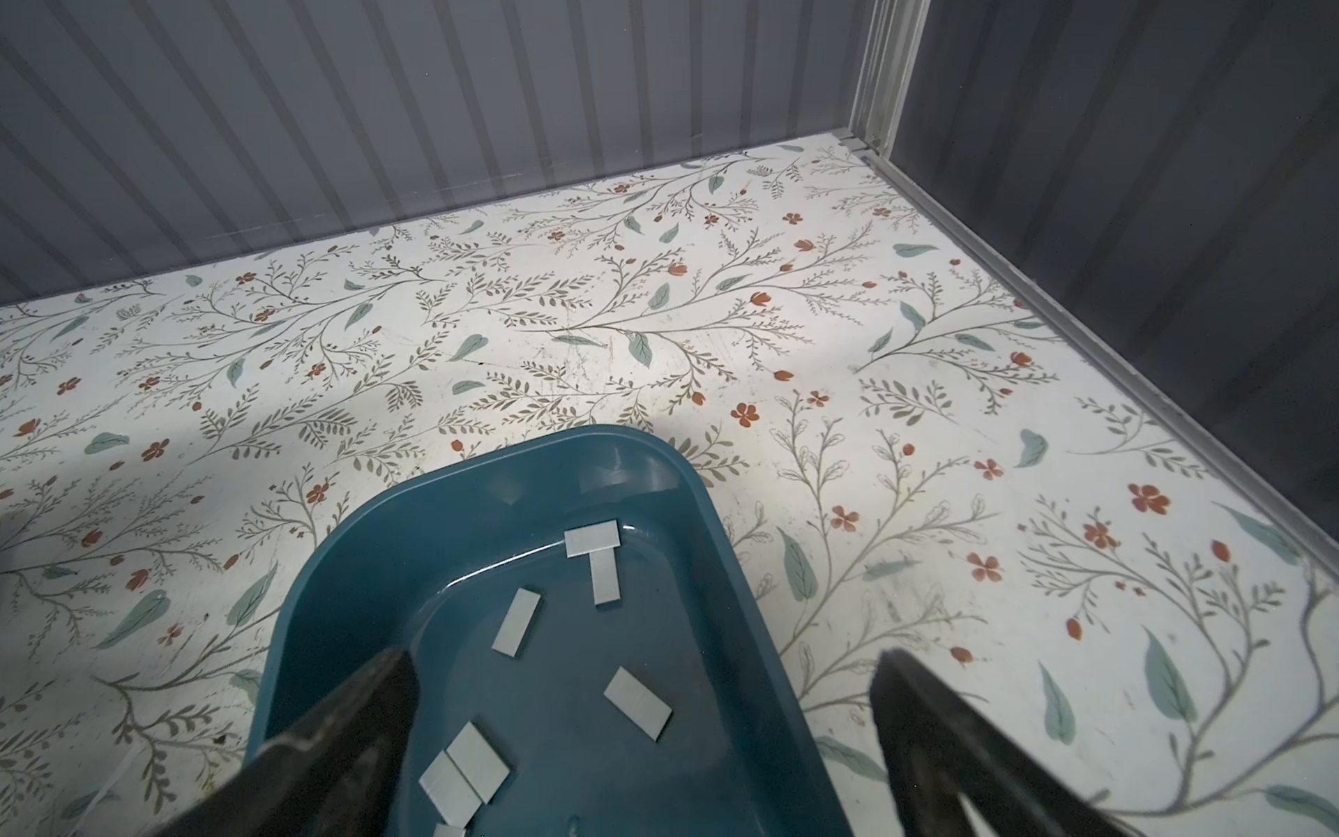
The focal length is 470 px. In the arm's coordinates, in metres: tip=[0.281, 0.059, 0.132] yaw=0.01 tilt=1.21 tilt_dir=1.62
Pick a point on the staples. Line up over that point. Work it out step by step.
Staples: at (637, 702)
Spot straight below the gripper: (673, 766)
Offset right in the picture ≈ -0.014 m
Offset up in the picture ≈ 0.020 m
Picture right, in the arm's axes = (cos(yaw), sin(yaw)) = (cos(0.01), sin(0.01)) = (1.000, 0.010)
Picture up, in the arm's axes = (-sin(yaw), cos(yaw)) = (-0.010, 1.000)
Move = offset right × picture right + offset up × picture up = -0.014 × (1.000, 0.010) + 0.020 × (-0.010, 1.000) = (-0.014, 0.020) m
Target = tip + move = (0.281, 0.059) + (-0.014, 0.020) = (0.267, 0.079) m
Length of the move = √((-0.014)² + 0.020²) = 0.024 m
Lined up already (within 0.02 m)? 0.024 ≥ 0.02, so no
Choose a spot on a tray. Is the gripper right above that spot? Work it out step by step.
Tray: at (471, 522)
Spot straight below the gripper: (673, 766)
Offset right in the picture ≈ -0.088 m
Offset up in the picture ≈ 0.085 m
Picture right, in the arm's axes = (cos(yaw), sin(yaw)) = (cos(0.01), sin(0.01)) = (1.000, 0.010)
Picture up, in the arm's axes = (-sin(yaw), cos(yaw)) = (-0.010, 1.000)
Move = offset right × picture right + offset up × picture up = -0.088 × (1.000, 0.010) + 0.085 × (-0.010, 1.000) = (-0.089, 0.084) m
Target = tip + move = (0.281, 0.059) + (-0.089, 0.084) = (0.192, 0.143) m
Length of the move = √((-0.089)² + 0.084²) = 0.122 m
Lined up (within 0.02 m)? 0.122 ≥ 0.02, so no
